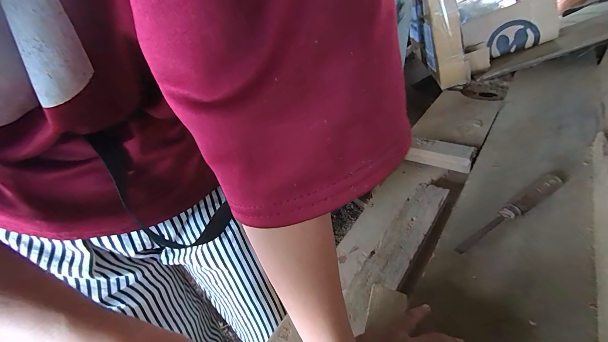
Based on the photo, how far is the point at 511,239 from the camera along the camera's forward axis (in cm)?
35.7

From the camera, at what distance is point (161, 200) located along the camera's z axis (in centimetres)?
30.9

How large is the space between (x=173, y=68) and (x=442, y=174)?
2.036 ft

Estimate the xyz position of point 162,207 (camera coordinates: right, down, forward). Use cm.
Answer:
(-17.2, 4.4, 31.6)

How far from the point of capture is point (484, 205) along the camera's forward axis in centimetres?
41.0

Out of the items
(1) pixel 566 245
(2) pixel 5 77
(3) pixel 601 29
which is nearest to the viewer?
(2) pixel 5 77

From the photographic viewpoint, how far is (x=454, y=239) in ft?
1.207

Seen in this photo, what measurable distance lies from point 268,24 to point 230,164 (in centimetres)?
6.4

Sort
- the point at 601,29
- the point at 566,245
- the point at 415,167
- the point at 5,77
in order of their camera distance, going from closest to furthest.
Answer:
the point at 5,77 < the point at 566,245 < the point at 415,167 < the point at 601,29

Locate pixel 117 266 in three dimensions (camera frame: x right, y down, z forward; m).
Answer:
(-0.243, 0.125, 0.338)

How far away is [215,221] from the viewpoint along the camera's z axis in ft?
1.232

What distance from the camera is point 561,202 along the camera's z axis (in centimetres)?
39.0

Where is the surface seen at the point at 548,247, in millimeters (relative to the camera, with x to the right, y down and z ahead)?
(324, 101, 344)

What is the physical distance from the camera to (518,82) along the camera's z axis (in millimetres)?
810

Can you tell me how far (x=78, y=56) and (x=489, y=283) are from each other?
0.432m

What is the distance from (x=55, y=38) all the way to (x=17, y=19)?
0.013 meters

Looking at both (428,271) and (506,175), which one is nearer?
(428,271)

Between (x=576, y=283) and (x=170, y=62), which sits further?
(x=576, y=283)

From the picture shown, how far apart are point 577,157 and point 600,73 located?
45.4cm

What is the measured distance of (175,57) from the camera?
4.36 inches

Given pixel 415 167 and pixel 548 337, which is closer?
pixel 548 337

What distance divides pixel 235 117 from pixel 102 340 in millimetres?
208

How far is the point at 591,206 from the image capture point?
0.374m
